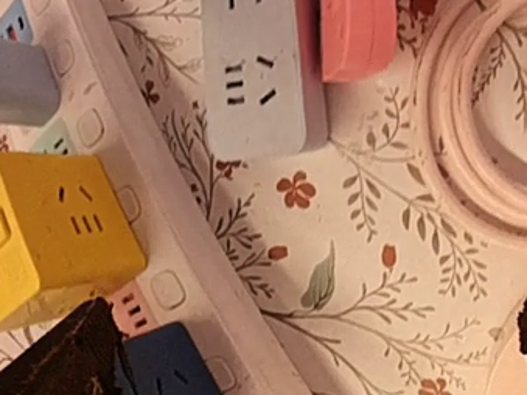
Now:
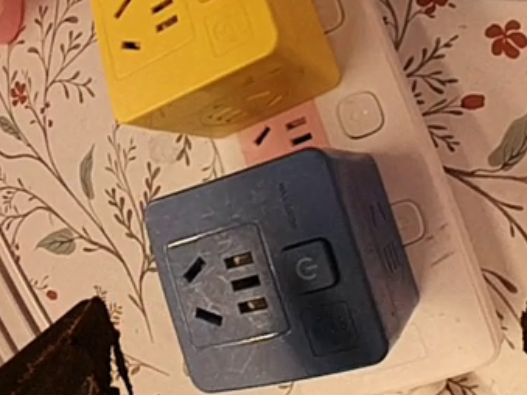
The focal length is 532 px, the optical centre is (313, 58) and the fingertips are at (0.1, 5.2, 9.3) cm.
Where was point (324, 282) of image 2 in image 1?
out of view
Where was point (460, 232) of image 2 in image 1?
[281, 371]
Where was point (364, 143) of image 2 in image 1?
[175, 313]
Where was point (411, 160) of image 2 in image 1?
[211, 324]
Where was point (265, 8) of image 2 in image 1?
[28, 257]
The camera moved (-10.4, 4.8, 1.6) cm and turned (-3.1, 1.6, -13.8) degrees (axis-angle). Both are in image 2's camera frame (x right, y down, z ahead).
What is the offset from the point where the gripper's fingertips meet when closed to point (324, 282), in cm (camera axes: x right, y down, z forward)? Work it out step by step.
Same point in image 1: out of view, so can't triangulate
Depth ≈ 12.4 cm
Right of the camera ≈ 0.3 cm
Down from the camera ≈ 5.5 cm
Offset = (right, down, depth) - fingertips = (0.3, 5.5, 12.4) - (0.1, 5.2, 9.3) = (0.2, 0.3, 3.1) cm
Would the fingertips close on that exact spot? no
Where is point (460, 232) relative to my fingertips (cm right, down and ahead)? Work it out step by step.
Same point in image 1: (281, 371)
Lens distortion: too large to triangulate
Depth ≈ 17.3 cm
Right of the camera ≈ 5.1 cm
Down from the camera ≈ 6.0 cm
Offset = (right, down, depth) - fingertips = (5.1, 6.0, 17.3) - (0.1, 5.2, 9.3) = (5.0, 0.8, 8.0) cm
Would the fingertips close on that exact spot? no
